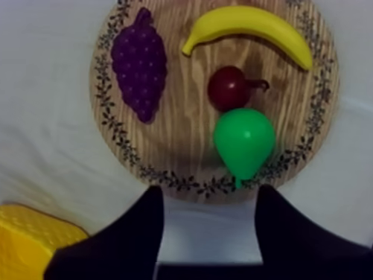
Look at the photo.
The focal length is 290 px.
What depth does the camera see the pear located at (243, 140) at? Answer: The camera sees the pear located at (243, 140) at a depth of 30.8 cm.
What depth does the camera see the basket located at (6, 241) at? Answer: The camera sees the basket located at (6, 241) at a depth of 44.5 cm.
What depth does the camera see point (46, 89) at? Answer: The camera sees point (46, 89) at a depth of 41.4 cm.
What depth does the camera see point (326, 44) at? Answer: The camera sees point (326, 44) at a depth of 31.7 cm.
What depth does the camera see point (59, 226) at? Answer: The camera sees point (59, 226) at a depth of 39.6 cm.
